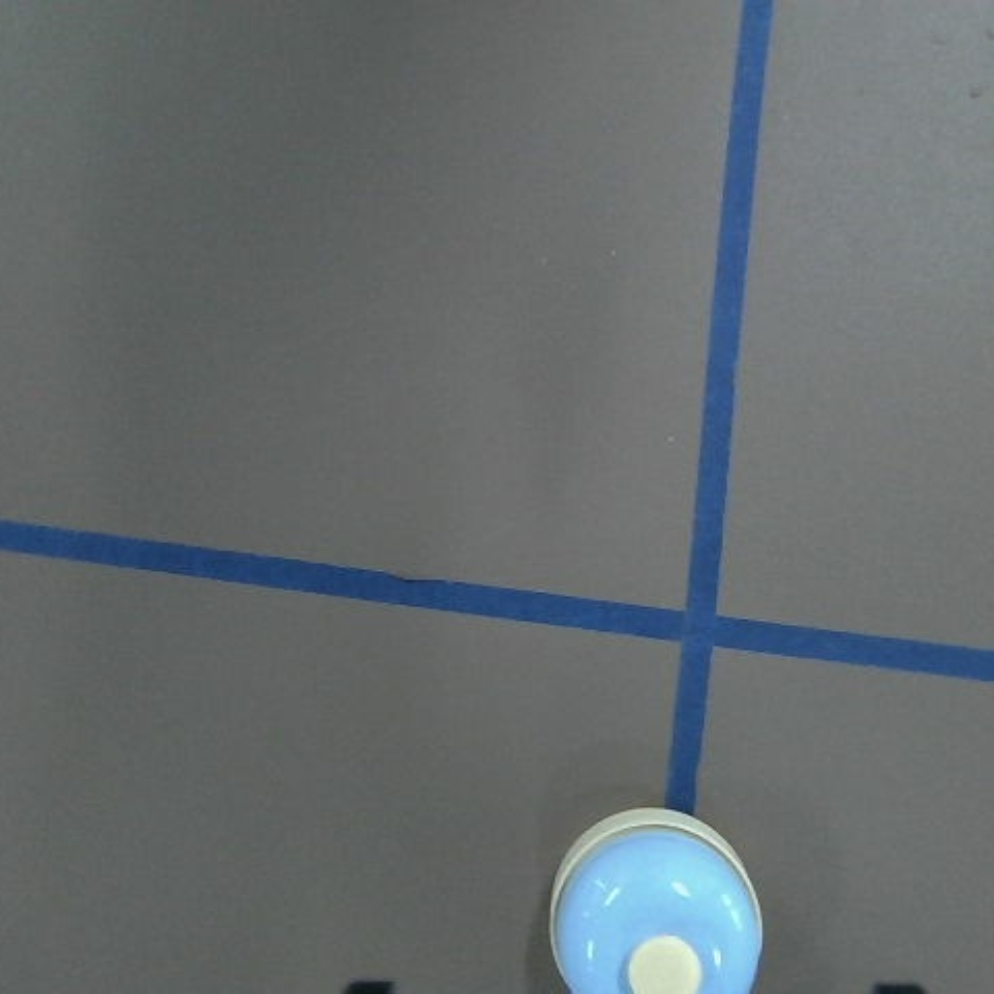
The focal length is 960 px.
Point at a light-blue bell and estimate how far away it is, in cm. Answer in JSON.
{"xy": [653, 912], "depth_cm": 26.2}
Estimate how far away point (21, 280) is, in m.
0.321
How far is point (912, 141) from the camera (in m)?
0.311
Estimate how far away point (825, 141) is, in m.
0.312
